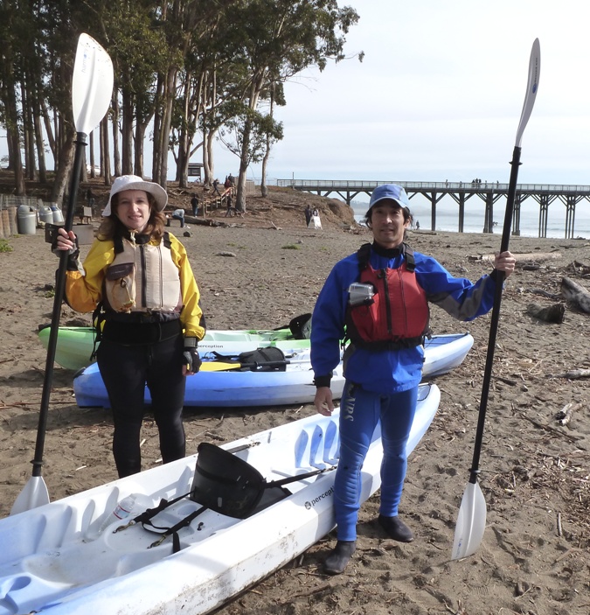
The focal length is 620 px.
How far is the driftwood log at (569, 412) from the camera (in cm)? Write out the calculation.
Edges: (581, 402), (561, 425)
Actual span: about 23.9 cm
Span in the image = sqrt((581 - 561)^2 + (425 - 402)^2) = 30 px
Depth = focal length * actual span / span in the image = 620 * 23.9 / 30 = 493.9 cm
